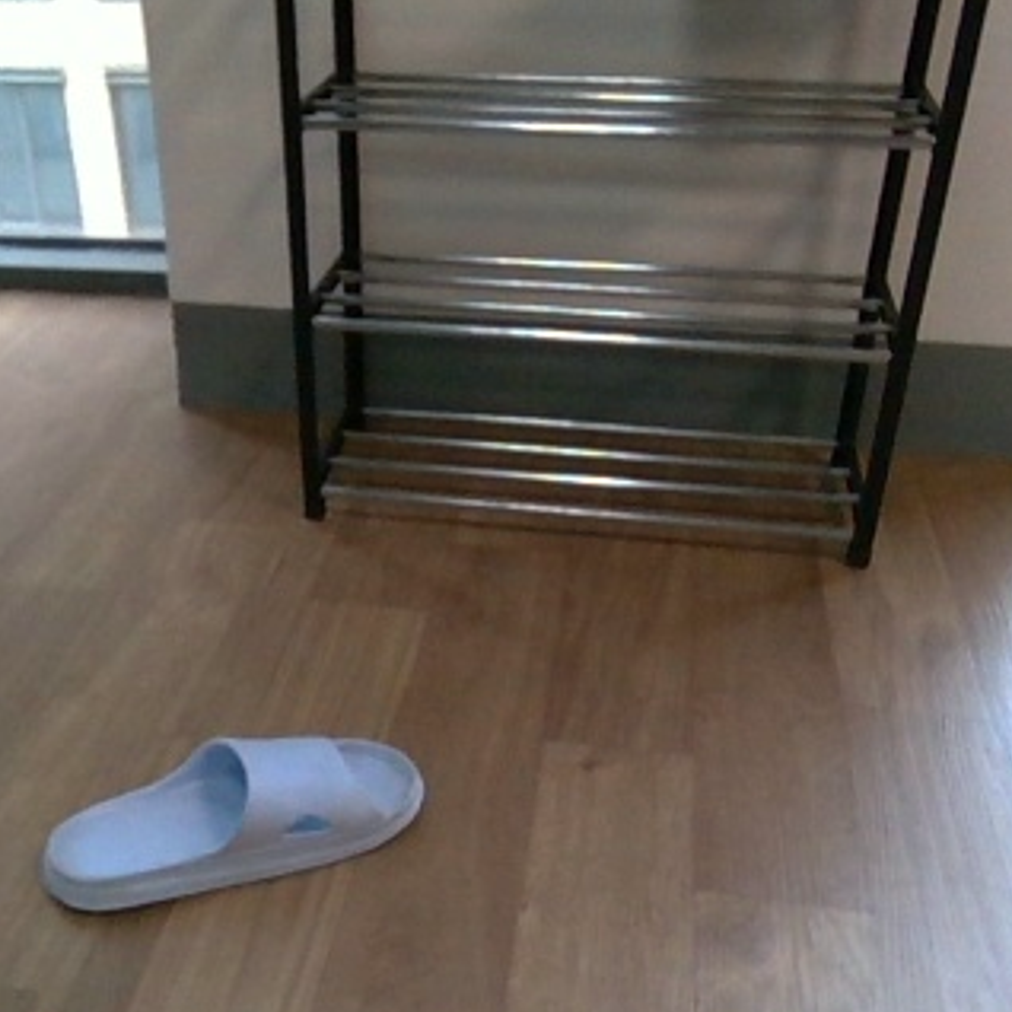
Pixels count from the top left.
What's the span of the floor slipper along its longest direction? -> 0.246 m, roughly.
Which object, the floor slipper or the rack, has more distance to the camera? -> The farther one is the rack.
